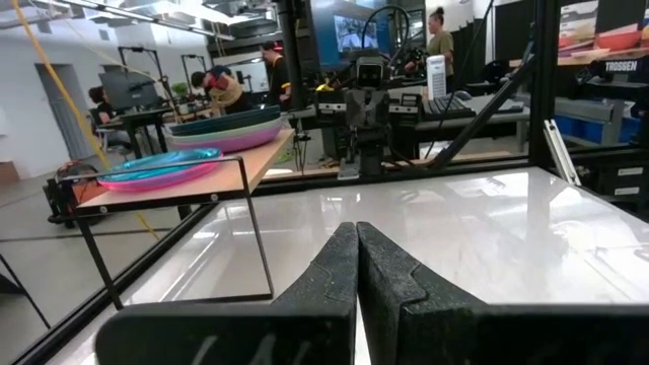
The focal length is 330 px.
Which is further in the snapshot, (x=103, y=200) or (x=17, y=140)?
(x=17, y=140)

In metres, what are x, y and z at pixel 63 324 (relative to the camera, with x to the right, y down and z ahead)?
(-0.312, 0.164, 0.385)

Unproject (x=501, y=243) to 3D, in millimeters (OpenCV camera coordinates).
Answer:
(234, 78, 438)

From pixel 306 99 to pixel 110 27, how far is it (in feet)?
14.959

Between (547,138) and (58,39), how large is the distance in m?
5.629

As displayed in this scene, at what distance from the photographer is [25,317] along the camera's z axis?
6.242ft

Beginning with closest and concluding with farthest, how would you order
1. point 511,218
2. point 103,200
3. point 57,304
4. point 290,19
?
point 103,200 < point 511,218 < point 290,19 < point 57,304

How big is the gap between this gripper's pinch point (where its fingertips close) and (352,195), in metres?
0.585

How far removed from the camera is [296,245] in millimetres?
519

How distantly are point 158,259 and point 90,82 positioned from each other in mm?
5184

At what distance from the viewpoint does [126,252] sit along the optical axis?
8.269 feet

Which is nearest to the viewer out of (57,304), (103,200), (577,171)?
(103,200)

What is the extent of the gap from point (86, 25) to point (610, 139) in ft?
18.214

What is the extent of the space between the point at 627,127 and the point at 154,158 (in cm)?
210.4

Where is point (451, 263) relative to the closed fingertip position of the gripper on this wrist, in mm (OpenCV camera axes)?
(147, 78, 305)

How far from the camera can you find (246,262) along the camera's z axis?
49.2 centimetres

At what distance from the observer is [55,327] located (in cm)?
37.8

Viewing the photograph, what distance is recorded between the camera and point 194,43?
4315 mm

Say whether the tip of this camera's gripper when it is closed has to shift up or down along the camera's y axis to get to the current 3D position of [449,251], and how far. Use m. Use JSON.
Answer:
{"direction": "down", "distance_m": 0.069}

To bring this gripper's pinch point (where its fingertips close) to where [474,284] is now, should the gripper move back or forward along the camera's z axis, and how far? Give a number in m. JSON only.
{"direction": "forward", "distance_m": 0.260}

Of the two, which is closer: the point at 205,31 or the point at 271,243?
the point at 271,243

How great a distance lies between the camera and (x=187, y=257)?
53.4 cm

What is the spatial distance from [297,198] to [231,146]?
0.238m

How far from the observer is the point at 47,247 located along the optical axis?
9.291 ft

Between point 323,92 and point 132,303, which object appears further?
point 323,92

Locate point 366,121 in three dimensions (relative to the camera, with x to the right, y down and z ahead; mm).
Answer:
(64, -106, 539)

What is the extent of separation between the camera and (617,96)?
29.82 inches
